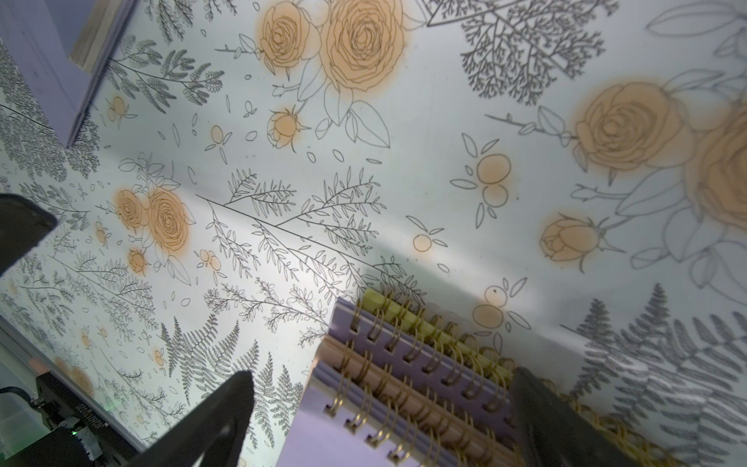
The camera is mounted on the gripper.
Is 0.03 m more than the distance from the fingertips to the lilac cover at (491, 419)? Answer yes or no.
no
